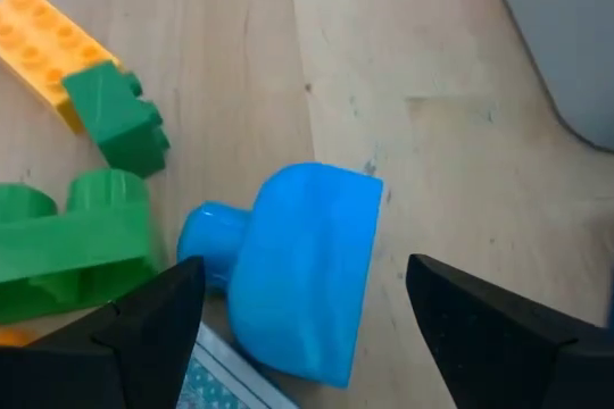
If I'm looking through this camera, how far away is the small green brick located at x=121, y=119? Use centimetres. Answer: 12.2 centimetres
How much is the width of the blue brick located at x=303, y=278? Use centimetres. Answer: 5.7 centimetres
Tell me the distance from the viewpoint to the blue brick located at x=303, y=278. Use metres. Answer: 0.102 metres
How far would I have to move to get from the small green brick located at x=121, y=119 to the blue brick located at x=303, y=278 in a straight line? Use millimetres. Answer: 79 millimetres
